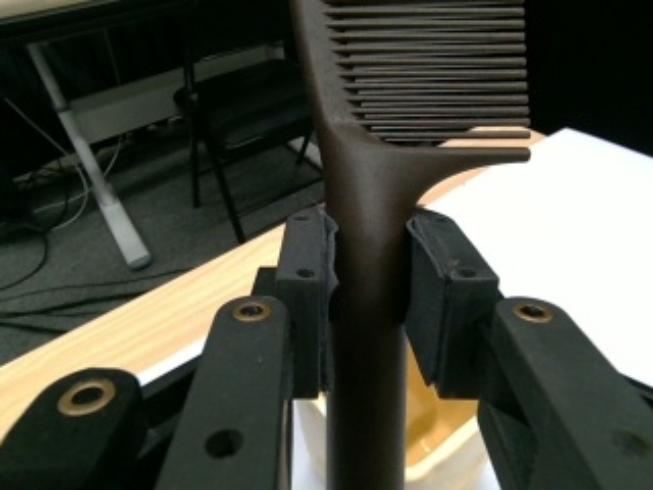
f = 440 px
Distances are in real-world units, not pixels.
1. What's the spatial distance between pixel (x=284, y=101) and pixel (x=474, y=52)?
1149 mm.
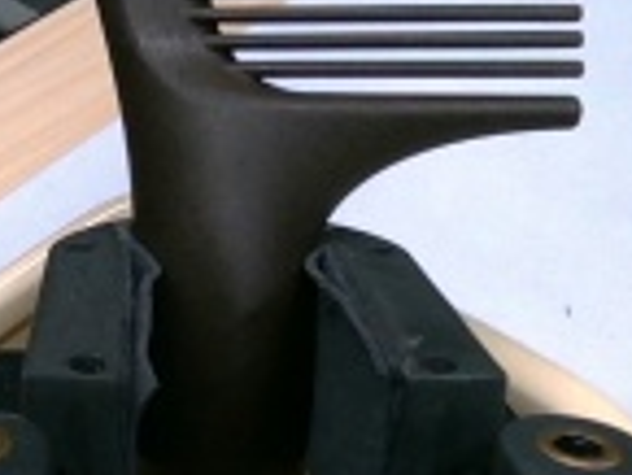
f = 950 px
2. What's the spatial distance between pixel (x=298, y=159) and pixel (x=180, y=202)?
13 mm.
